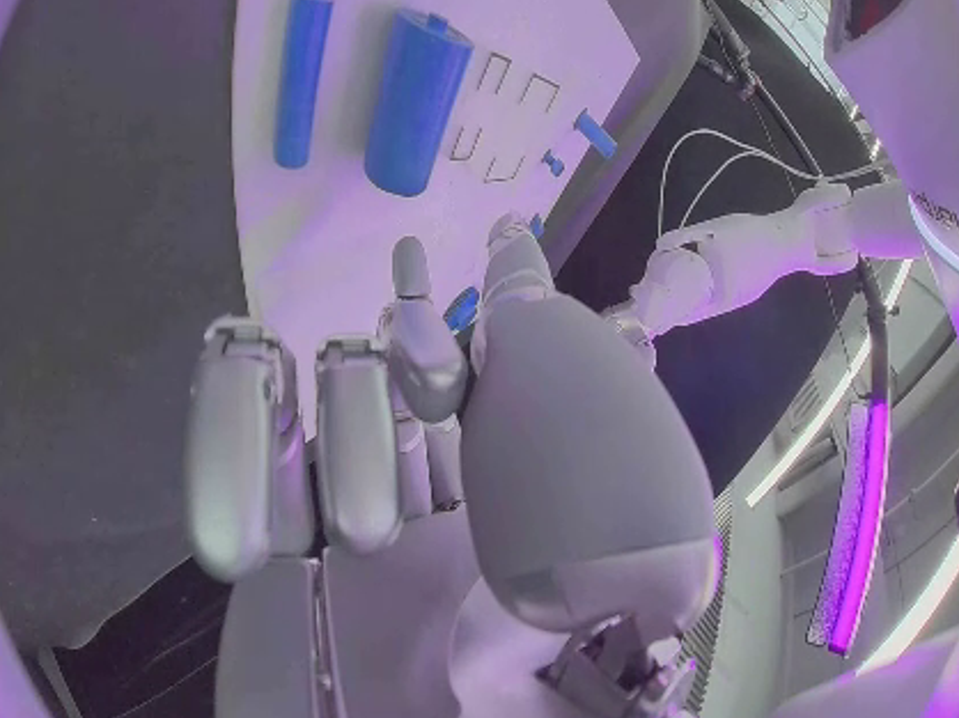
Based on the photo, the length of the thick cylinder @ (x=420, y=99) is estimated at 6.0 centimeters.
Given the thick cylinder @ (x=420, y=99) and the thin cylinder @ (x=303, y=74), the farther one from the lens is the thick cylinder.
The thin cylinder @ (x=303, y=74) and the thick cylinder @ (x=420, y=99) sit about 4.3 centimeters from each other.
